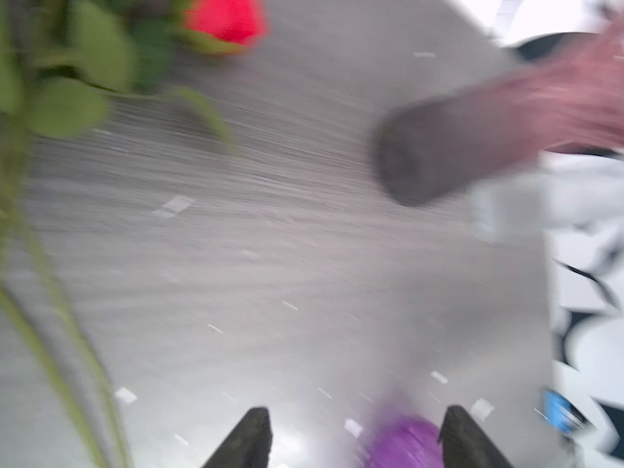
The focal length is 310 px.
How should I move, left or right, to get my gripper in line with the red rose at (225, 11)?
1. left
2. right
1
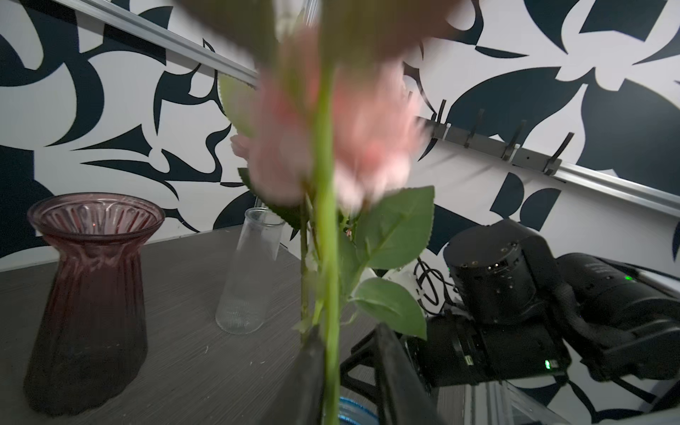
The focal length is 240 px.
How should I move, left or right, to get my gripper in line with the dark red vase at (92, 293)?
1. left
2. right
1
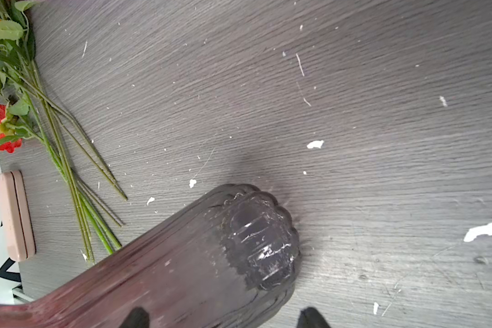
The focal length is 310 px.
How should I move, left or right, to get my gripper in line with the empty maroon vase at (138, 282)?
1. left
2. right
1
